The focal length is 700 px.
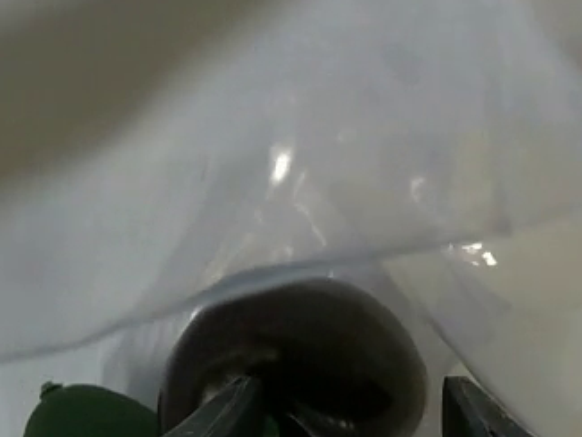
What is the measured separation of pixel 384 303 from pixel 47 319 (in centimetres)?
11.1

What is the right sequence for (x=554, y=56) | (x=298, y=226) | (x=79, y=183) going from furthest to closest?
(x=79, y=183), (x=298, y=226), (x=554, y=56)

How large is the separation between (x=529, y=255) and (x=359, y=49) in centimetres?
7.5

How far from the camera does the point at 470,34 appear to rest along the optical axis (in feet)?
0.64

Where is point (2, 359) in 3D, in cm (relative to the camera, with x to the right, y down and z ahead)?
(-9.5, 4.7, 23.9)

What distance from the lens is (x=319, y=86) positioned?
0.21 metres

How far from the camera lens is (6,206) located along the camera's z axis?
0.788 ft

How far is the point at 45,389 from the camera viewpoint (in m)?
0.22

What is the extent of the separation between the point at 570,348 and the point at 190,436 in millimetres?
117

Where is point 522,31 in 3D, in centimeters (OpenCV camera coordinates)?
(6.2, -5.0, 18.9)

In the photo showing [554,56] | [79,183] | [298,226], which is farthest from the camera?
[79,183]

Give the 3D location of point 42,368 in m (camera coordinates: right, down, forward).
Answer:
(-0.081, 0.049, 0.234)

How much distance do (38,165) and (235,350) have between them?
0.09 meters

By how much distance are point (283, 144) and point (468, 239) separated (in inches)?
2.38

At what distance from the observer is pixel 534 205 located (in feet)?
0.61

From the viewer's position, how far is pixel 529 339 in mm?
184

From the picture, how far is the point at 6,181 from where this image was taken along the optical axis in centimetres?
24.1

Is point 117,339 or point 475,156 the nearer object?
point 475,156

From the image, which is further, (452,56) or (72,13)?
(72,13)

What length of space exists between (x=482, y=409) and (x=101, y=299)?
145mm

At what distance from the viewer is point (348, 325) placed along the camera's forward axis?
0.648 ft

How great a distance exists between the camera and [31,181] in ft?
0.78

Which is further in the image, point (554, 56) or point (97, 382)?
point (97, 382)
